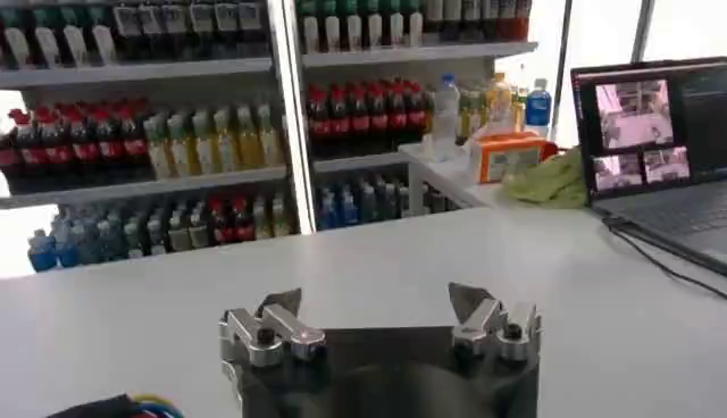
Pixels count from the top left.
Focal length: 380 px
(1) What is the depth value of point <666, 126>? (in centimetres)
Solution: Approx. 69.3 centimetres
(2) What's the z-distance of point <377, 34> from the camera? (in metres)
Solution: Approx. 1.285 metres
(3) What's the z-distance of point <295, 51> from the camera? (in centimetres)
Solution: Approx. 111.4 centimetres
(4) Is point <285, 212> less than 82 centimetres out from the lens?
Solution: No
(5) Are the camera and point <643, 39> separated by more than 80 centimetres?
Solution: Yes
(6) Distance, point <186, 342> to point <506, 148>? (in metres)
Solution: Approx. 0.690 metres
